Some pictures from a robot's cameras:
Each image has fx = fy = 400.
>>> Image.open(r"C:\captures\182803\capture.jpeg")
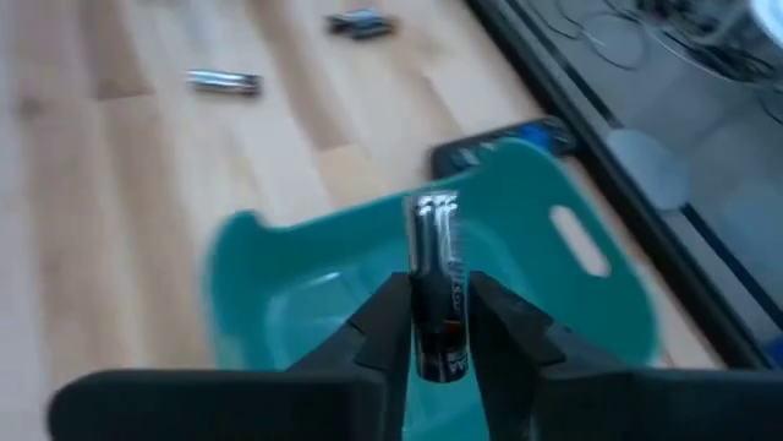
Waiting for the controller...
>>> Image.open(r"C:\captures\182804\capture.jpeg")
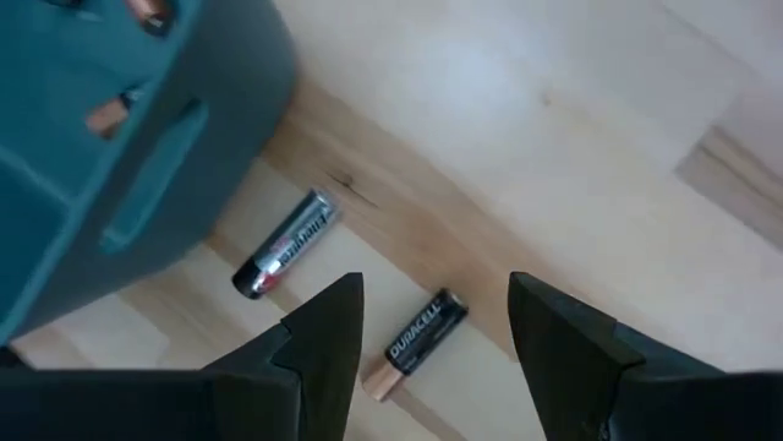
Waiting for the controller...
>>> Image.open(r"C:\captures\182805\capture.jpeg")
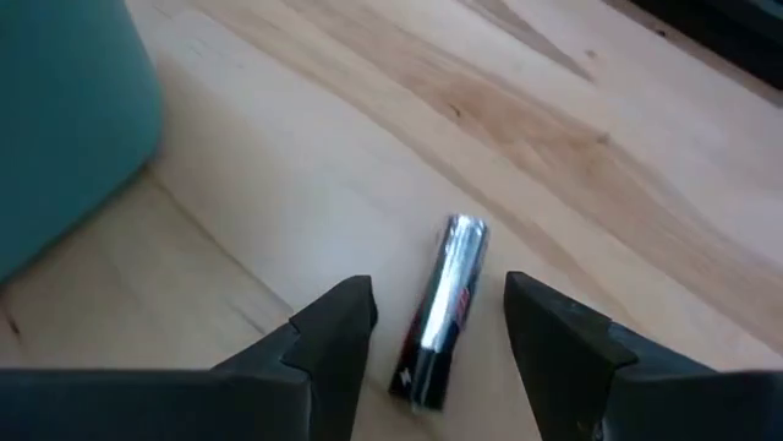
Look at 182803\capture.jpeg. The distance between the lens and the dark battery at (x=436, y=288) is ninety-five millimetres.
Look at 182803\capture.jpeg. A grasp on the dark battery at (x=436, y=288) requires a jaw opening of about fourteen millimetres.
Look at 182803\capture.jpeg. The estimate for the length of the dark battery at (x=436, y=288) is forty-seven millimetres.
